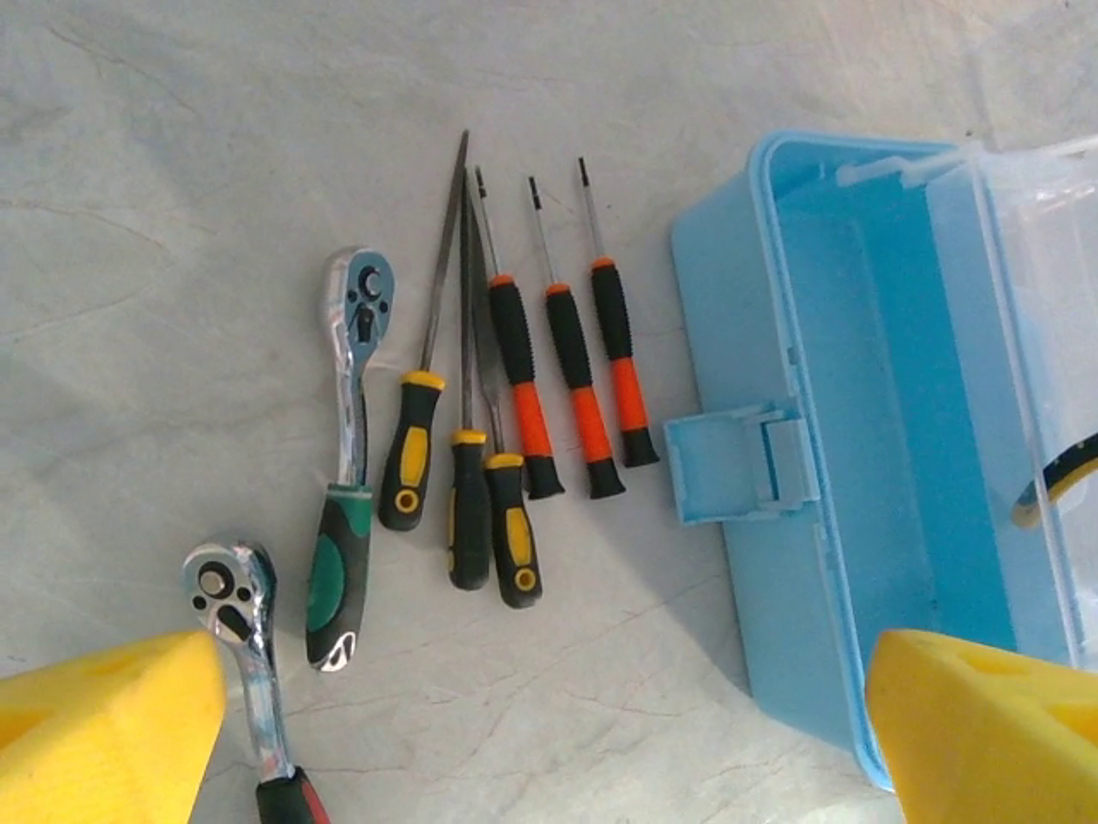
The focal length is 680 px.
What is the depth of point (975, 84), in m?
0.46
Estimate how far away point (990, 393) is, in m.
0.29
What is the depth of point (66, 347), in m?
0.22
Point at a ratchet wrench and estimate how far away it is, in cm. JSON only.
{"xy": [230, 582], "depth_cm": 21.8}
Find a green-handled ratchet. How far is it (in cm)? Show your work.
Pixel: (361, 290)
Opposite edges: (323, 670), (363, 248)
Size in pixels = √((363 - 323)² + (670 - 248)²) = 424 px
Real size ≈ 15.1 cm
Distance from the camera = focal length · real size / size in pixels = 680 · 15.1 / 424 = 24.2 cm
